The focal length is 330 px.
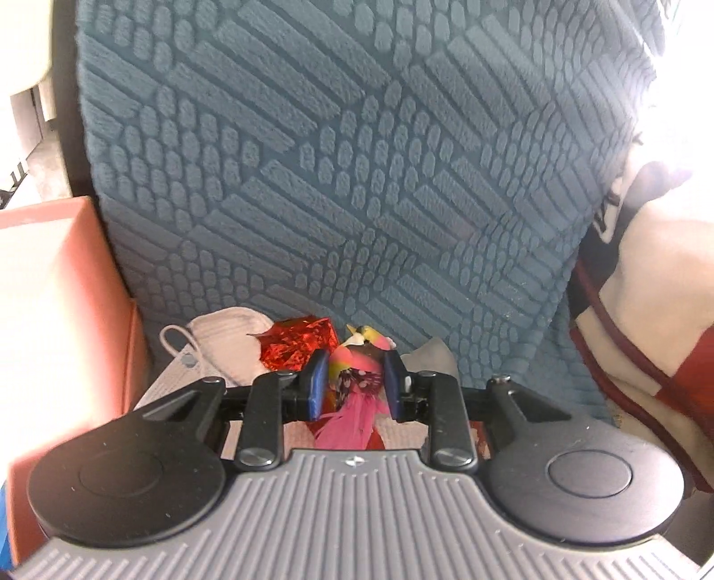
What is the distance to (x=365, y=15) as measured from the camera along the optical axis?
103 mm

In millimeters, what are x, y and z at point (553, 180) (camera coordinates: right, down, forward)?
(130, -68, 190)

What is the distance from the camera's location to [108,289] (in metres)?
0.148

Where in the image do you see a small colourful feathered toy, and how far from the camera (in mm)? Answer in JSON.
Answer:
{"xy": [357, 365], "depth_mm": 147}

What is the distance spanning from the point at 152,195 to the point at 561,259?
0.284 metres

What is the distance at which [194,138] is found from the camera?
0.122m

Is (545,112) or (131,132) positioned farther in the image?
(545,112)

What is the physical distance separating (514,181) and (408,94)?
92 millimetres

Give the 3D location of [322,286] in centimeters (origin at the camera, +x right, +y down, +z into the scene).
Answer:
(-2.2, 0.3, 20.6)

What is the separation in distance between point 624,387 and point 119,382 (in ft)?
1.237

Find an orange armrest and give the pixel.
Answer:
[58, 312]

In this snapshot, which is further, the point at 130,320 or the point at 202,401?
the point at 130,320

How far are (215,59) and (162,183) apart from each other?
6.2cm

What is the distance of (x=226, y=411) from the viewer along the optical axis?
8.8 centimetres

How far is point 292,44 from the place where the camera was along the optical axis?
10.6 cm

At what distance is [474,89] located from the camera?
137mm

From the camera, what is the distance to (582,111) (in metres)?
0.156

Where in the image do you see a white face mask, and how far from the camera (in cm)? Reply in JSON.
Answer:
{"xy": [223, 338], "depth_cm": 19.4}

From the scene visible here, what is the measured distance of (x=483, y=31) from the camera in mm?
115
